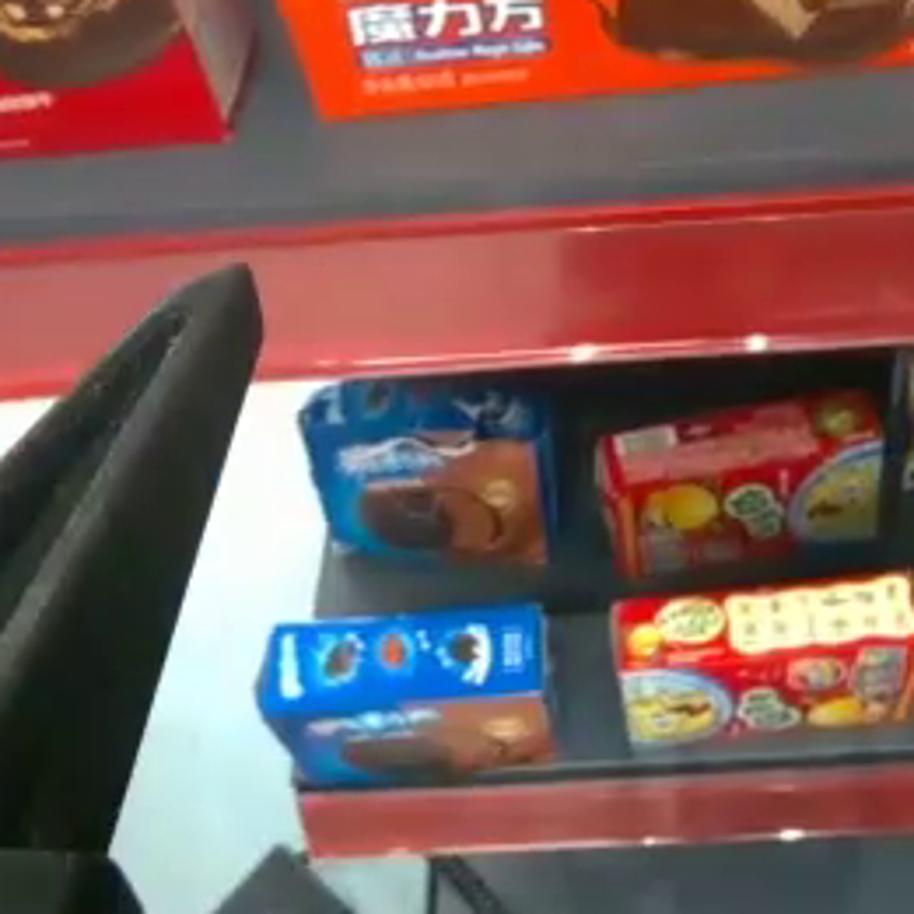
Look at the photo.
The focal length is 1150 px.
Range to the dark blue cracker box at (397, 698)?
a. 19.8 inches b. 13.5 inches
a.
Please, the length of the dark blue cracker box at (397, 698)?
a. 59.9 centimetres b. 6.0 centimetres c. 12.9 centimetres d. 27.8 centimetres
c.
